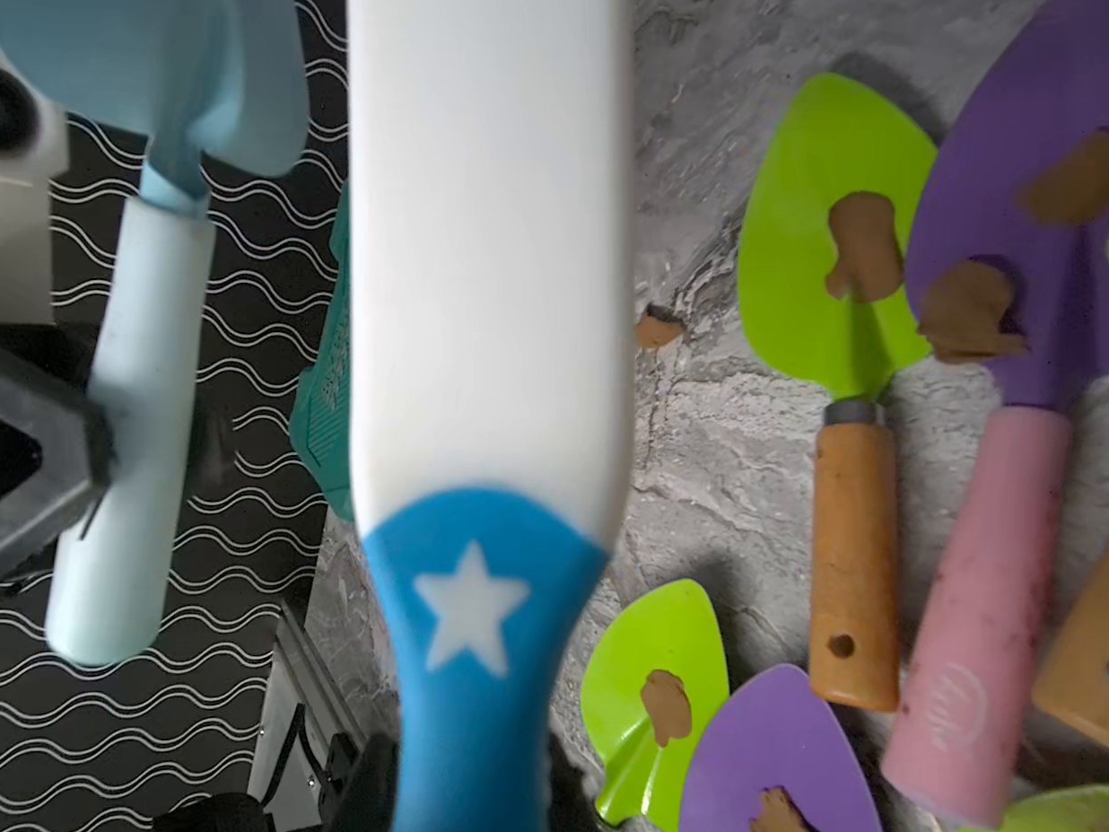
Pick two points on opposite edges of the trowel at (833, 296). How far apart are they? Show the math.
Real span ~ 19.3 cm
Endpoints: (823, 697), (840, 77)
Span in pixels = sqrt((840 - 823)**2 + (697 - 77)**2) = 620 px
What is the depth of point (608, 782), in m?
0.27
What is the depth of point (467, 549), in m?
0.06
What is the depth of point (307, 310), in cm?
62.1
